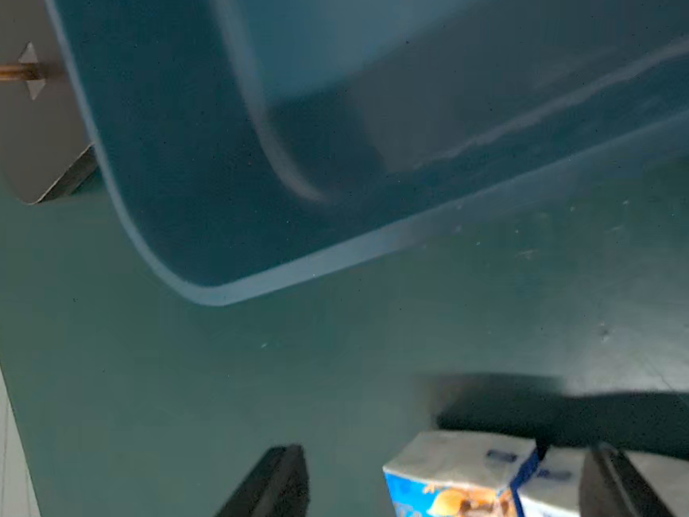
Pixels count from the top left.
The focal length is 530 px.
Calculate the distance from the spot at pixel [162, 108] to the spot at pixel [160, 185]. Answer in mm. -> 29 millimetres
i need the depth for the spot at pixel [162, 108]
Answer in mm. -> 214 millimetres
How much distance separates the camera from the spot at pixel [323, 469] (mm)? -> 270 millimetres
